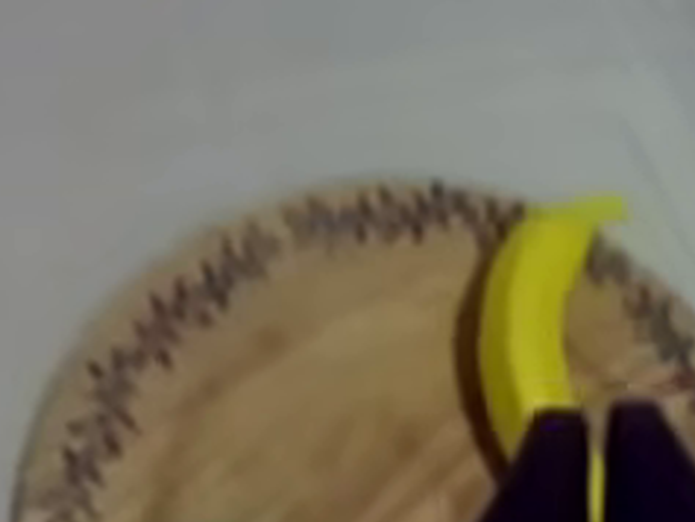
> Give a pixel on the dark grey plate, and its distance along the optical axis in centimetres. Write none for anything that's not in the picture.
none
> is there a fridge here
no
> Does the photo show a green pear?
no
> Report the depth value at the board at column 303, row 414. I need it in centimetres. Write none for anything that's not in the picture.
The range from the camera to the board at column 303, row 414 is 46.1 centimetres.
